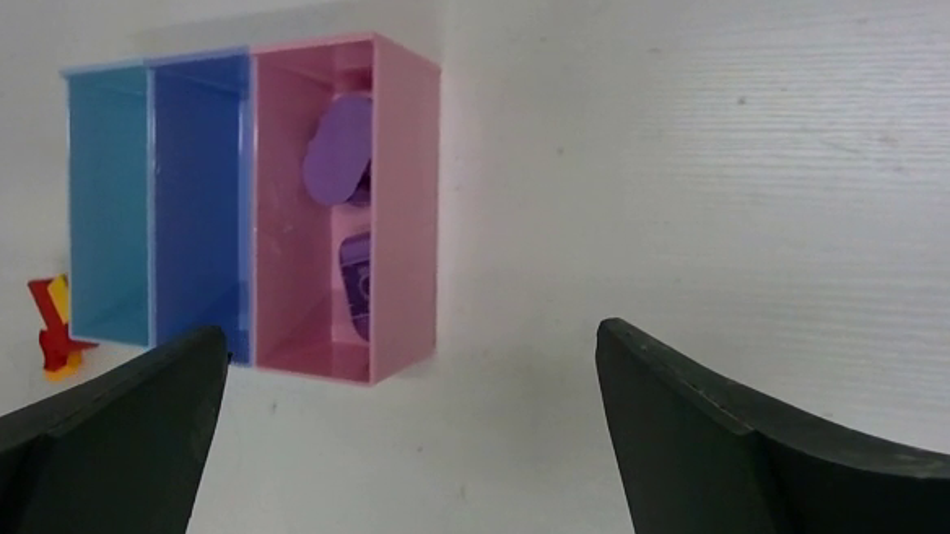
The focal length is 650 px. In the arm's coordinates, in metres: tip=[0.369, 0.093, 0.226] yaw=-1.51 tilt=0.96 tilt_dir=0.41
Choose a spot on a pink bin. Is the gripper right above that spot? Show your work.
Pink bin: at (308, 336)
Spot straight below the gripper: (594, 290)
Offset right in the picture ≈ -0.159 m
Offset up in the picture ≈ -0.027 m
Picture right, in the arm's axes = (cos(yaw), sin(yaw)) = (cos(-1.51), sin(-1.51)) = (0.061, -0.998)
Picture up, in the arm's axes = (-sin(yaw), cos(yaw)) = (0.998, 0.061)
Move = offset right × picture right + offset up × picture up = -0.159 × (0.061, -0.998) + (-0.027) × (0.998, 0.061) = (-0.037, 0.157) m
Target = tip + move = (0.369, 0.093) + (-0.037, 0.157) = (0.332, 0.250) m
Length of the move = √((-0.037)² + 0.157²) = 0.161 m
Lined up (within 0.02 m)? 0.161 ≥ 0.02, so no
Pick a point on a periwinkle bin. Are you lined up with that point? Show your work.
Periwinkle bin: at (213, 235)
Spot straight below the gripper: (594, 290)
Offset right in the picture ≈ -0.231 m
Offset up in the picture ≈ 0.033 m
Picture right, in the arm's axes = (cos(yaw), sin(yaw)) = (cos(-1.51), sin(-1.51)) = (0.061, -0.998)
Picture up, in the arm's axes = (-sin(yaw), cos(yaw)) = (0.998, 0.061)
Move = offset right × picture right + offset up × picture up = -0.231 × (0.061, -0.998) + 0.033 × (0.998, 0.061) = (0.019, 0.233) m
Target = tip + move = (0.369, 0.093) + (0.019, 0.233) = (0.388, 0.326) m
Length of the move = √(0.019² + 0.233²) = 0.234 m
Lined up (within 0.02 m)? 0.234 ≥ 0.02, so no
